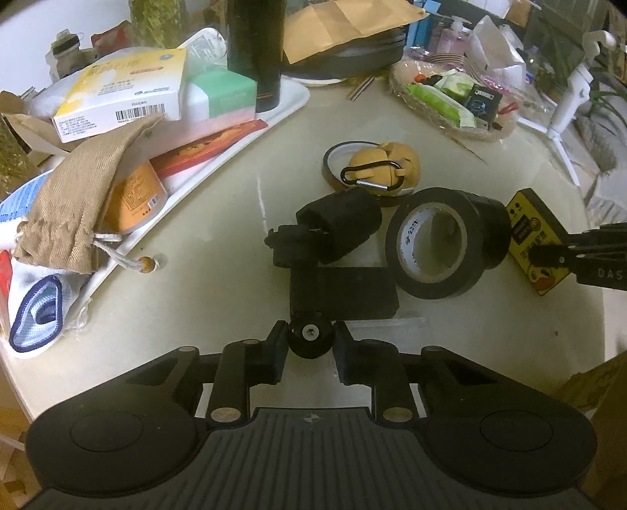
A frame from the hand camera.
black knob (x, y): <312, 337>
